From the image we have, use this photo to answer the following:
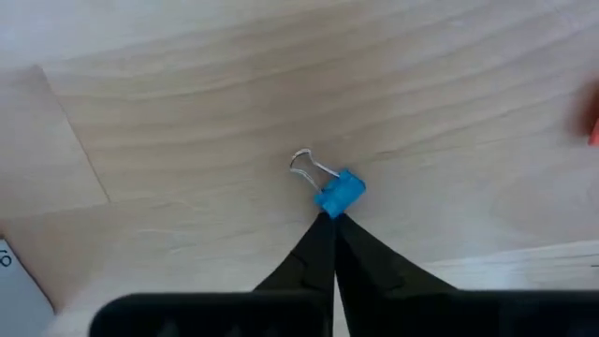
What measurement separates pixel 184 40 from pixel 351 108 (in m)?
0.049

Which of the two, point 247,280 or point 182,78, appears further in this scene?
point 247,280

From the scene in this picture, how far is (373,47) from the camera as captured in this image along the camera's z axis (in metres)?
0.081

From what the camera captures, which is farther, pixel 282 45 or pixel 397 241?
pixel 397 241

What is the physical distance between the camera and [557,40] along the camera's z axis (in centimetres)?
8.1

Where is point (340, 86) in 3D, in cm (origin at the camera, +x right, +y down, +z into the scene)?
(1.1, -2.4, 8.5)

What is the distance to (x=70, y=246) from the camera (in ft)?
0.350

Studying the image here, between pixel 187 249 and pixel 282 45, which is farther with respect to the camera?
pixel 187 249

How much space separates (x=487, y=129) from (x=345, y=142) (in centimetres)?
4.3

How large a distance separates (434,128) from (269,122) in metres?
0.050

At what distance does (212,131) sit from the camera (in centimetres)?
9.0

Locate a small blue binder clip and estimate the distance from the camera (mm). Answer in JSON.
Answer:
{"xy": [337, 194], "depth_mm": 96}

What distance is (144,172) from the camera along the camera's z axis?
0.312 ft

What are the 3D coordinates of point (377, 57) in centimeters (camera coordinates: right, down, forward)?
(2.1, -3.1, 8.2)

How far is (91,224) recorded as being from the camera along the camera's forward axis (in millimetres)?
103

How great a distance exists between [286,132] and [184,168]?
0.034 meters

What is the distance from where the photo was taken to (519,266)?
11.5cm

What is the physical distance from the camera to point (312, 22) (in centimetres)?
7.8
